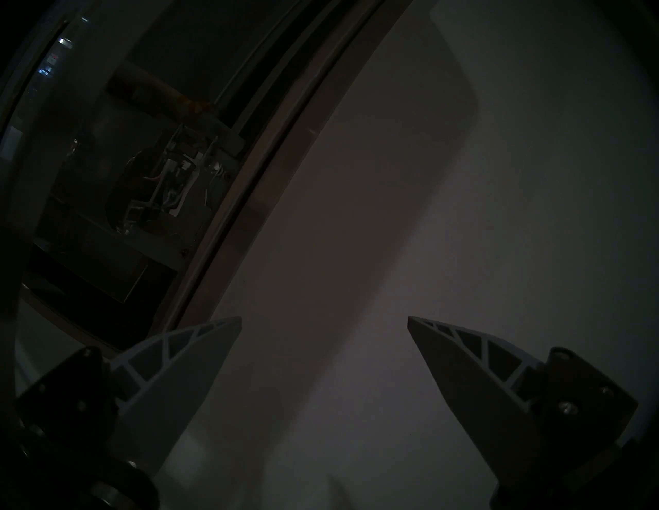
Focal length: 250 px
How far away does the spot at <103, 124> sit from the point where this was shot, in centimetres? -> 16.0cm
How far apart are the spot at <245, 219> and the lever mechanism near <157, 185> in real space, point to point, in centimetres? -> 8.0cm
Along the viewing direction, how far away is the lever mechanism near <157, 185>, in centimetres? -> 16.6cm
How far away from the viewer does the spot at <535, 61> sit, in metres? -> 0.296m
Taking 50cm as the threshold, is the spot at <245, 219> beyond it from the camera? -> Nope
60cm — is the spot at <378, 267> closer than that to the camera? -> Yep
